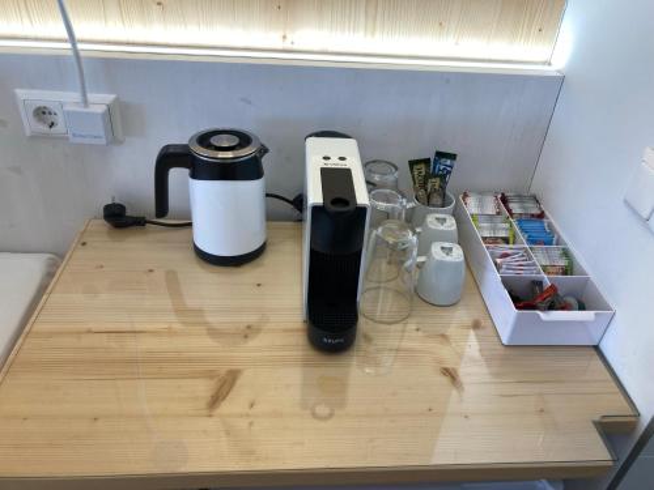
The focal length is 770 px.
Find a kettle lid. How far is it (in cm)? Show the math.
Position in the image: (224, 144)
Opposite edges: (189, 143), (264, 147)
Apparent span = sqrt((264 - 189)^2 + (147 - 143)^2) = 75 px
Physical span ≈ 10.4 cm
Distance from the camera = focal length * physical span / apparent span = 770 * 10.4 / 75 = 106.8 cm
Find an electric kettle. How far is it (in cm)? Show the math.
Position in the image: (220, 192)
Opposite edges: (200, 131), (240, 264)
Apparent span = sqrt((240 - 200)^2 + (264 - 131)^2) = 139 px
Physical span ≈ 19.2 cm
Distance from the camera = focal length * physical span / apparent span = 770 * 19.2 / 139 = 106.4 cm
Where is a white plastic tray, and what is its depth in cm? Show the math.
Position in the image: (522, 285)
Opposite edges: (459, 241), (599, 340)
Apparent span = sqrt((599 - 459)^2 + (340 - 241)^2) = 171 px
Physical span ≈ 22.9 cm
Distance from the camera = focal length * physical span / apparent span = 770 * 22.9 / 171 = 103.1 cm
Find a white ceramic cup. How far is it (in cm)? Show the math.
Position in the image: (442, 275)
Opposite edges: (436, 305), (449, 243)
Apparent span = sqrt((449 - 436)^2 + (305 - 243)^2) = 63 px
Physical span ≈ 8.7 cm
Distance from the camera = focal length * physical span / apparent span = 770 * 8.7 / 63 = 106.3 cm
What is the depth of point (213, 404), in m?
0.930
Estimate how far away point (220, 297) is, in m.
1.079
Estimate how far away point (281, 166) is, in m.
1.210
